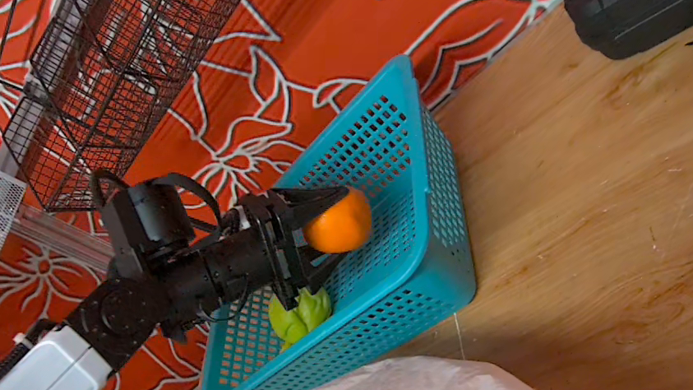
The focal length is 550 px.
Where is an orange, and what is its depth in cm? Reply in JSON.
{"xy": [338, 220], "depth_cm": 53.4}
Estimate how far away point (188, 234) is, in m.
0.51
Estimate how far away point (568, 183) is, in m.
0.45
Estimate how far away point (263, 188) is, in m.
0.83
